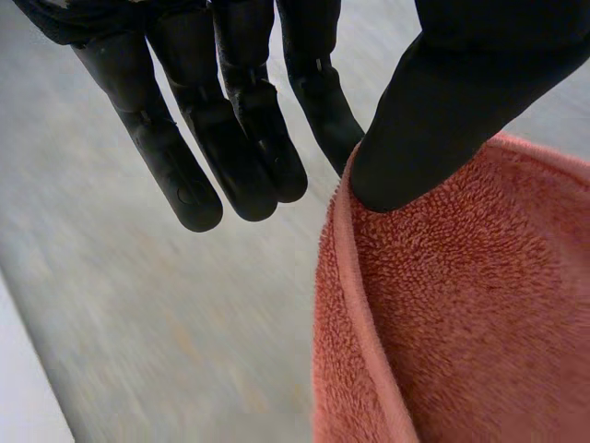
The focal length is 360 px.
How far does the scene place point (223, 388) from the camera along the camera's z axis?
1.875 feet

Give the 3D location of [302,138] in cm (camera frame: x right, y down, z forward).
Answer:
(1.4, -17.0, 71.7)

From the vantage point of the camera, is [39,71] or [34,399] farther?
[39,71]

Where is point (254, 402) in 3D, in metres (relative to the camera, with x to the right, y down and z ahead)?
(-0.064, 0.276, 0.558)

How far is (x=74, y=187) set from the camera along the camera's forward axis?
748mm

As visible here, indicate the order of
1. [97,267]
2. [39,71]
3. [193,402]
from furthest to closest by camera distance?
[39,71] → [97,267] → [193,402]

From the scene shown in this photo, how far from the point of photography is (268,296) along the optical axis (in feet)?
2.02

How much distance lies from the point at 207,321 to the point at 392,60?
2.096 feet

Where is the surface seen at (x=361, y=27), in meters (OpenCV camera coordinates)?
(0.148, -0.442, 0.805)

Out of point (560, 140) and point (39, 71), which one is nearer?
point (560, 140)

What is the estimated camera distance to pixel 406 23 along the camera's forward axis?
0.79 metres

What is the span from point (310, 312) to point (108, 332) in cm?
35.6

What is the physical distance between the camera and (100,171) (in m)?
0.76

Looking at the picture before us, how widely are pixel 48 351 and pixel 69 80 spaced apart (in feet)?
2.05

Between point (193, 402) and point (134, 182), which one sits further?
point (134, 182)

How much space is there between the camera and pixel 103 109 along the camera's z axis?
32.10 inches

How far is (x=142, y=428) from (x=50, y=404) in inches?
6.39

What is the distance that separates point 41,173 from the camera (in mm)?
774

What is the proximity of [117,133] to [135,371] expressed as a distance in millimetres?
497

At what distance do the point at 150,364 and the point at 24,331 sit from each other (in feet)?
0.82

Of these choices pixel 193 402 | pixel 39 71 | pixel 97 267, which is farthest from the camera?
pixel 39 71

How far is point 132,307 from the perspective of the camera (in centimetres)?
63.9

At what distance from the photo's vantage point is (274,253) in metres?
0.64
